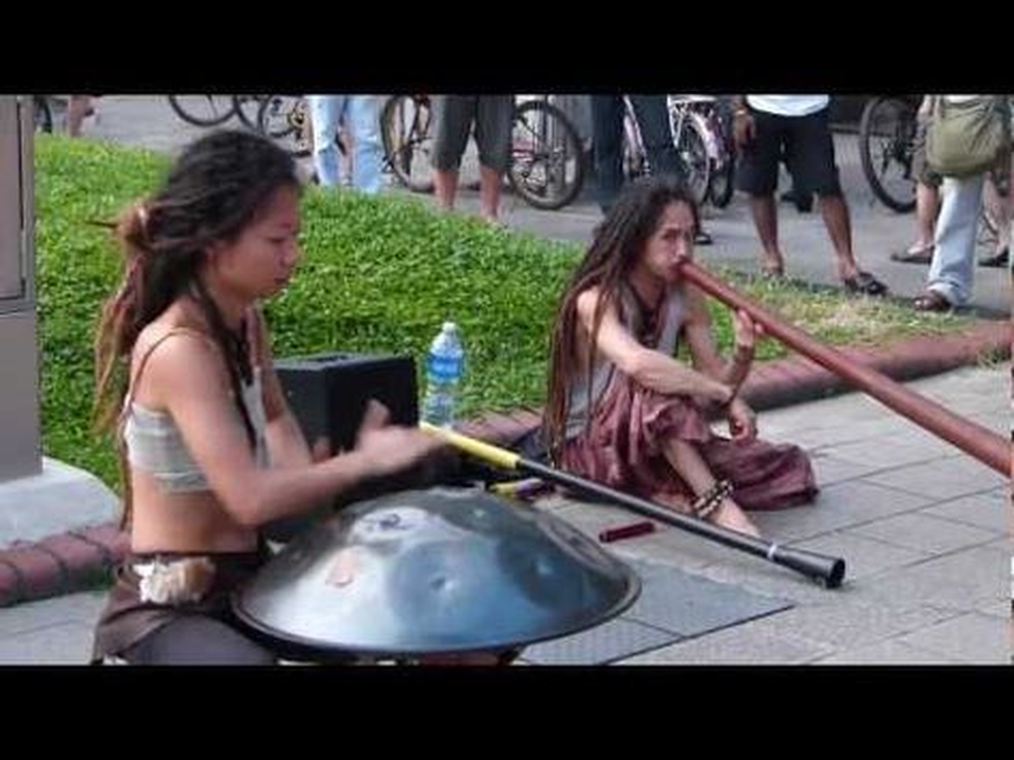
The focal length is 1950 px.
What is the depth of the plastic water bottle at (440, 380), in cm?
614.8
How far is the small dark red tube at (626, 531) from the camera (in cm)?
563.3
